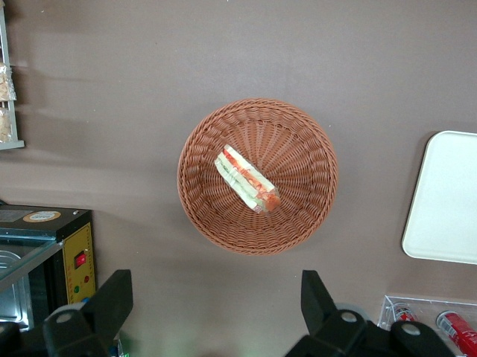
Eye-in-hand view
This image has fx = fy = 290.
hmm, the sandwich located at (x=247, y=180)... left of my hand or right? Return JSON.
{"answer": "right"}
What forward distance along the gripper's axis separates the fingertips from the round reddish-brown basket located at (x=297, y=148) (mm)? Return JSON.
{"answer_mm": 407}
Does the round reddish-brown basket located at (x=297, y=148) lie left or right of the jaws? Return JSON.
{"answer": "right"}
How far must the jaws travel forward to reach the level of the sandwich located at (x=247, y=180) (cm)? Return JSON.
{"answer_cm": 32.5}
